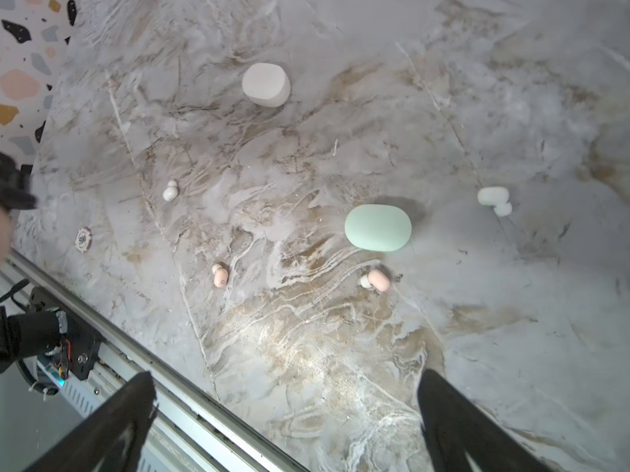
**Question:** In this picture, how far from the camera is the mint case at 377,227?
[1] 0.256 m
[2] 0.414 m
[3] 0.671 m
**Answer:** 1

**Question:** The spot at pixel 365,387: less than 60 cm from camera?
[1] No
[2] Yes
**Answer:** 2

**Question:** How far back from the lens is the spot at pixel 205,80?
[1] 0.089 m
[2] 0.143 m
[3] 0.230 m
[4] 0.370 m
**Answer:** 4

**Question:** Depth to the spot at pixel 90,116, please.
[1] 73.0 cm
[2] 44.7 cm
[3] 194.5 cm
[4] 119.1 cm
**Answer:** 2

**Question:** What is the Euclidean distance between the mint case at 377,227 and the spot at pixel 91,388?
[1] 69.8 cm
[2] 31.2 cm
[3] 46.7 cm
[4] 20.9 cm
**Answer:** 3

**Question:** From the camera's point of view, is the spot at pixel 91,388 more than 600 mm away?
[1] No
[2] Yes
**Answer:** 1

